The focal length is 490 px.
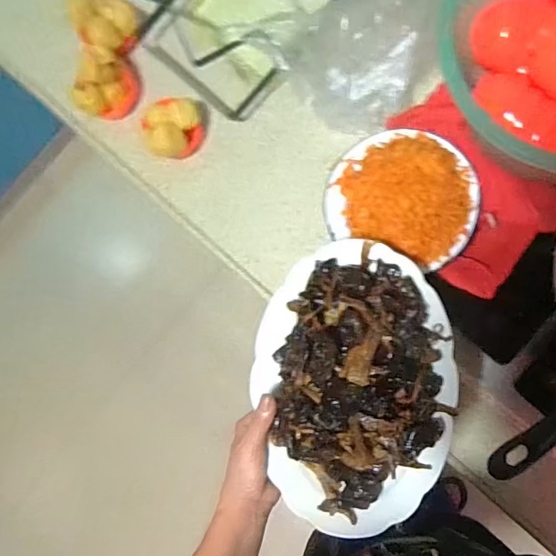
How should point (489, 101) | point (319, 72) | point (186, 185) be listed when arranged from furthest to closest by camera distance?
point (186, 185) > point (319, 72) > point (489, 101)

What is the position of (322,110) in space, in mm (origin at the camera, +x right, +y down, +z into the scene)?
(68, -220, 719)

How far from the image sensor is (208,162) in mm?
771

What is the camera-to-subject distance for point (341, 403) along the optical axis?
441 mm

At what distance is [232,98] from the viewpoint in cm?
78.9

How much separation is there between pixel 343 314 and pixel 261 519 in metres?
0.230

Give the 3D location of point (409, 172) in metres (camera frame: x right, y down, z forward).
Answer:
(0.143, -0.109, 0.527)

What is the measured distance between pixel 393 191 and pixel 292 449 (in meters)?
0.290

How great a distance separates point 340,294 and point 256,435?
0.539 ft

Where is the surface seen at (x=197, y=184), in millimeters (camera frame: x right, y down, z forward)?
(-106, -125, 768)

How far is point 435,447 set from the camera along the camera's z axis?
43.7 cm

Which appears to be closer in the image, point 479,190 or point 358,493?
point 358,493

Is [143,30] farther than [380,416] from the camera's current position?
Yes

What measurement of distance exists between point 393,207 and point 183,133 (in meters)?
0.346

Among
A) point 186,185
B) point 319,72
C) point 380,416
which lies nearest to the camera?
point 380,416

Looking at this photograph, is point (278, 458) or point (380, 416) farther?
point (278, 458)

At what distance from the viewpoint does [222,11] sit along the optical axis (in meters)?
0.802

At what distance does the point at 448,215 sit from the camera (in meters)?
0.531

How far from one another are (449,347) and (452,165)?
8.63 inches

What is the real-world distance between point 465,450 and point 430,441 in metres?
0.182

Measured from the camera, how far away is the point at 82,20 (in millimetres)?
813

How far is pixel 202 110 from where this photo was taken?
0.764 meters

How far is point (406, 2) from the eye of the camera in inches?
28.12
